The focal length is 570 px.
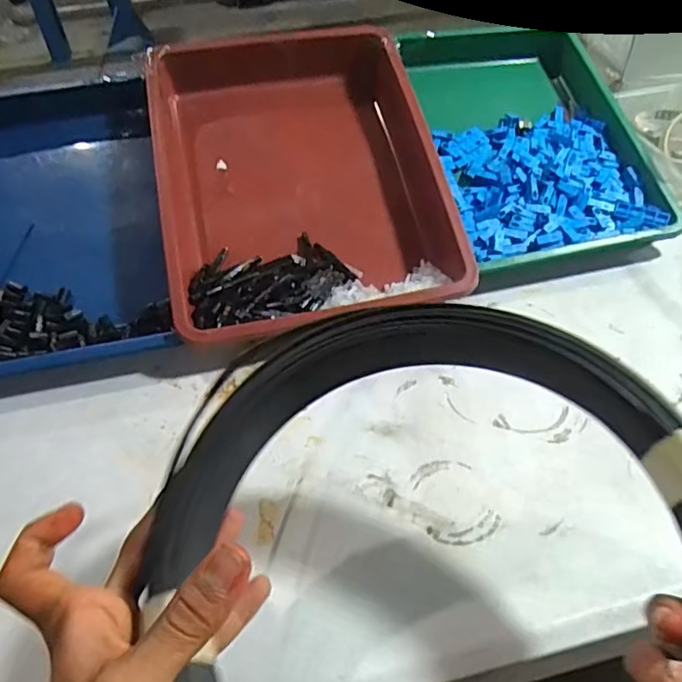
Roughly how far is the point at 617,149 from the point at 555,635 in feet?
1.64

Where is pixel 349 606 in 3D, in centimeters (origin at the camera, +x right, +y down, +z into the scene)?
(0.5, 15.9, 34.2)

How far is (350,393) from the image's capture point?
0.46 meters

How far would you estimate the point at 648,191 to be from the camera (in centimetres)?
57.7

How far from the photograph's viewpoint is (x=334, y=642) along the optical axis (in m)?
0.33

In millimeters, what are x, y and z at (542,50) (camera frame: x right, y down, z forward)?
(250, -359, 707)

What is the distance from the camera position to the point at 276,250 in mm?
555

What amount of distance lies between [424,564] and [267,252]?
1.058 ft

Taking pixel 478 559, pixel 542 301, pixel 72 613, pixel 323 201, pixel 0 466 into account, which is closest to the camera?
pixel 72 613

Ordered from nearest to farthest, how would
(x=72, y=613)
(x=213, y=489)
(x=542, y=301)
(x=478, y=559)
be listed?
1. (x=72, y=613)
2. (x=213, y=489)
3. (x=478, y=559)
4. (x=542, y=301)

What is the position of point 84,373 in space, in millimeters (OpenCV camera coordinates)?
(-221, 28, 492)

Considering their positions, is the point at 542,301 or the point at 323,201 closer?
the point at 542,301

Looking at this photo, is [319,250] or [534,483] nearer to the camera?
[534,483]

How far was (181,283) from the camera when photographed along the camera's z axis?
490mm

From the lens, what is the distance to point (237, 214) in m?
0.57

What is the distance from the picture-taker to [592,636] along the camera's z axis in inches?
12.52

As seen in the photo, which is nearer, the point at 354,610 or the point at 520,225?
the point at 354,610

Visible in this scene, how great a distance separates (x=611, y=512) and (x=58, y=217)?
0.54 metres

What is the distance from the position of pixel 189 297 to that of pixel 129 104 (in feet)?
0.85

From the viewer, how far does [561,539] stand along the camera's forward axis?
362 mm

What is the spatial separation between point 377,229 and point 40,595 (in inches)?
16.67

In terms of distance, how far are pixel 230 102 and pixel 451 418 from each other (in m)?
0.42

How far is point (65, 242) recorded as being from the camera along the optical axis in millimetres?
552
